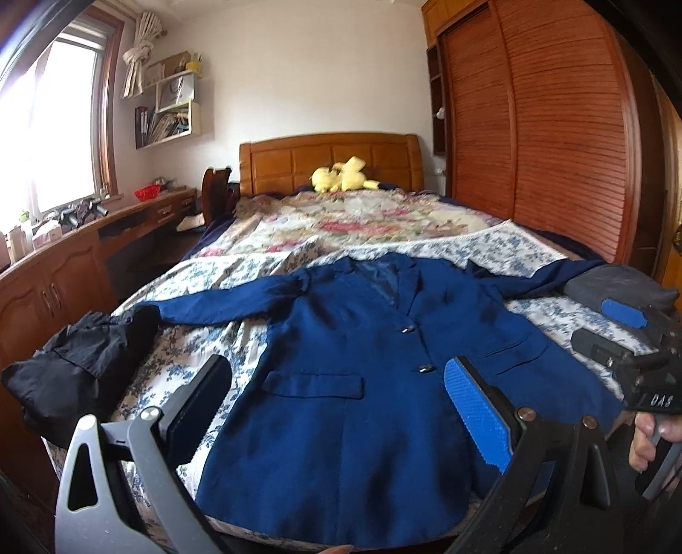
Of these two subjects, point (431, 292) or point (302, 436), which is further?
point (431, 292)

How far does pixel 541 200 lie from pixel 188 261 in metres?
1.513

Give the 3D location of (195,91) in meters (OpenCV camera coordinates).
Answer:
(-1.145, -1.533, 1.439)

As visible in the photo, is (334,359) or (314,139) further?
(314,139)

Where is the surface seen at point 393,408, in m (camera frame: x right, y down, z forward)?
(0.064, 0.147, 0.277)

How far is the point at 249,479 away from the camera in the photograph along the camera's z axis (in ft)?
0.616

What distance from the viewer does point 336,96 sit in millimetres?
1743

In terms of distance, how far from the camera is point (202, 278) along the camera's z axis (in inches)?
28.19

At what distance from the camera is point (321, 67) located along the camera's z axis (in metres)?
1.609

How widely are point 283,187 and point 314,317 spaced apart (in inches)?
66.10

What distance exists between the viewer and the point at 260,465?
0.671 ft

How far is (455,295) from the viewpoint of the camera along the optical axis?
0.524 metres

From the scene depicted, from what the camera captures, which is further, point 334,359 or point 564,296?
point 564,296

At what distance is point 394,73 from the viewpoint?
1.672 m

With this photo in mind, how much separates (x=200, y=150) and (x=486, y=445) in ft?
7.936

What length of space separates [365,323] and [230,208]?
1444 mm

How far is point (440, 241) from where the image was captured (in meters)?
0.876
